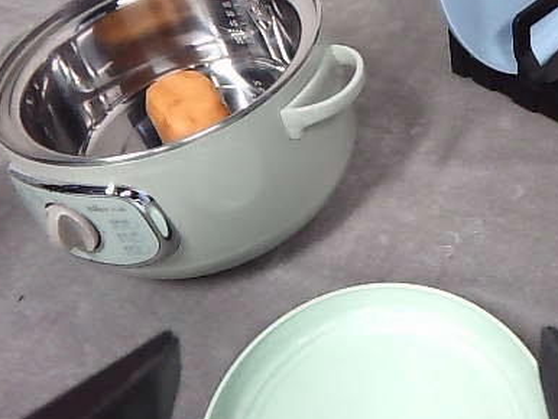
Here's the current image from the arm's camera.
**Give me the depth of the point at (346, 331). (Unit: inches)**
16.3

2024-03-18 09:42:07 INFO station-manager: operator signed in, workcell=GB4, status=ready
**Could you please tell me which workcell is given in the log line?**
The workcell given in the log line is GB4.

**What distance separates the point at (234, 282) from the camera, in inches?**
19.0

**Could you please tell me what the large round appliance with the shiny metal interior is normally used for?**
It is normally used for cooking food.

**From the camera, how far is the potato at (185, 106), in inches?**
18.7

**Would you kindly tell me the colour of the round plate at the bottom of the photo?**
Pale mint green

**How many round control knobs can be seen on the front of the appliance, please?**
Just one

